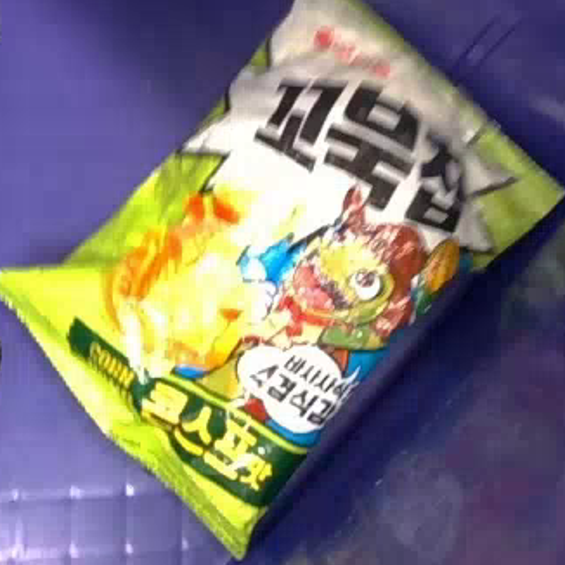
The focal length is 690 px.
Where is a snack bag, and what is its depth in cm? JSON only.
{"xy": [222, 316], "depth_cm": 29.5}
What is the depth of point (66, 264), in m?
0.319
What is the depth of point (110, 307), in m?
0.294
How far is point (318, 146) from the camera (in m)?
0.316
